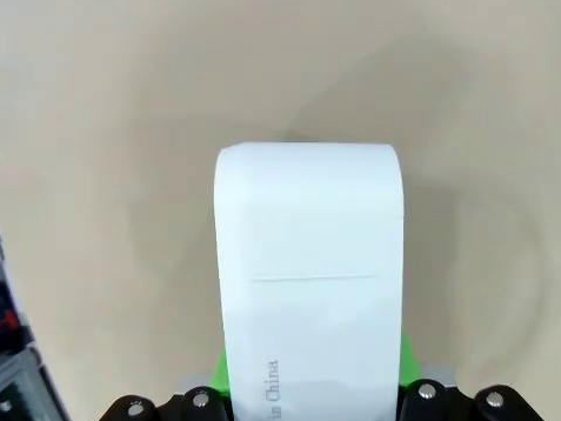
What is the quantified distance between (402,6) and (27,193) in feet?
0.660

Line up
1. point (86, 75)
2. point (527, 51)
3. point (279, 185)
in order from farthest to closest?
point (86, 75) > point (527, 51) > point (279, 185)

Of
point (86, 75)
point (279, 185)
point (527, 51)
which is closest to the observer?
point (279, 185)

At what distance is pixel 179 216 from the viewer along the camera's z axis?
18.7cm

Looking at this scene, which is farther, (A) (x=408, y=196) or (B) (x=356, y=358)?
(A) (x=408, y=196)

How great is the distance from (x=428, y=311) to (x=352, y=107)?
0.096 metres

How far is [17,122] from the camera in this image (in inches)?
7.53

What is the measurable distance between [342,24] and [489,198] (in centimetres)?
9.8

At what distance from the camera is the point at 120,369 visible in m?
0.203

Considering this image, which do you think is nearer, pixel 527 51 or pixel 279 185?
pixel 279 185

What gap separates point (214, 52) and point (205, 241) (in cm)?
8.3

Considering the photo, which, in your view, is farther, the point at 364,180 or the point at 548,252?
the point at 548,252

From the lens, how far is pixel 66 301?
201mm

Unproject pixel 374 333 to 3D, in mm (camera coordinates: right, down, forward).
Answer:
(24, 32, 105)

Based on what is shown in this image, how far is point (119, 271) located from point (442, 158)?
15.7 cm

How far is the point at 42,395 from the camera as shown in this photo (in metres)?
1.082

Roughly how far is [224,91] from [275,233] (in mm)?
96

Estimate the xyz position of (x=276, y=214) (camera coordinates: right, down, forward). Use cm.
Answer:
(-0.1, 0.1, 10.3)

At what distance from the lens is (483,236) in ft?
0.565

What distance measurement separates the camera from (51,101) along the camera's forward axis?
188 mm

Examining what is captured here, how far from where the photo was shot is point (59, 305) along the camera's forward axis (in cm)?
20.2

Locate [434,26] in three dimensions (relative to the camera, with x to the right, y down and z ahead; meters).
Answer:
(0.064, -0.080, 0.163)

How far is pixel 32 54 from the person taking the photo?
0.609ft
